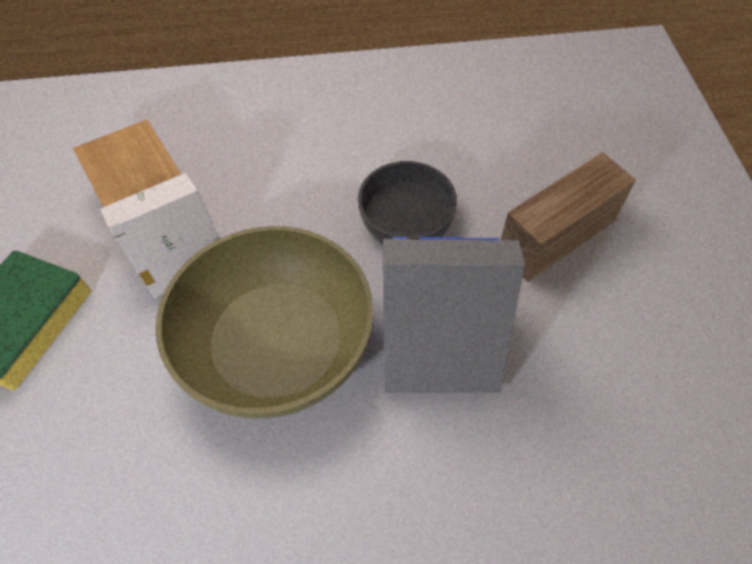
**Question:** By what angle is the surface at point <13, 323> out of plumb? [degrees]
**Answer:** 90°

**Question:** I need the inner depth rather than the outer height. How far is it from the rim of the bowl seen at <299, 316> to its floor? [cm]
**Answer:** 4 centimeters

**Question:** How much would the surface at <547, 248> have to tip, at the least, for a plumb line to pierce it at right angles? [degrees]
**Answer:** 89°

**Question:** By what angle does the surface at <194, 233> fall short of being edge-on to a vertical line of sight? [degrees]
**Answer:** 15°

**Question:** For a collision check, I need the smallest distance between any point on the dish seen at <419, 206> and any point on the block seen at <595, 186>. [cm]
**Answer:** 4 centimeters

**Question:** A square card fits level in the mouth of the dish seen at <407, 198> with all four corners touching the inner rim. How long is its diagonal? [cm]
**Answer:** 8 centimeters

